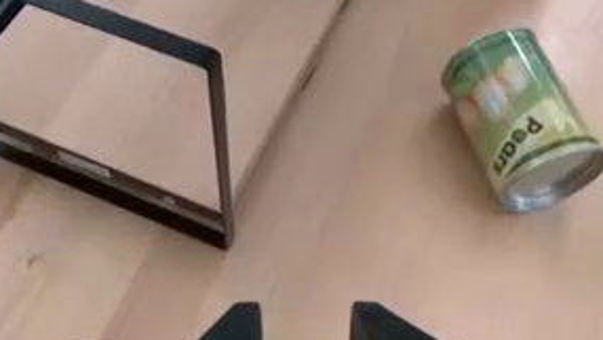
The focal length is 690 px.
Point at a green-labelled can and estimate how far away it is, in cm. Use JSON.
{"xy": [536, 146], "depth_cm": 39.3}
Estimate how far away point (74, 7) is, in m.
0.29
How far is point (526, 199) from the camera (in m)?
0.44
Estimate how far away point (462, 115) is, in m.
0.43
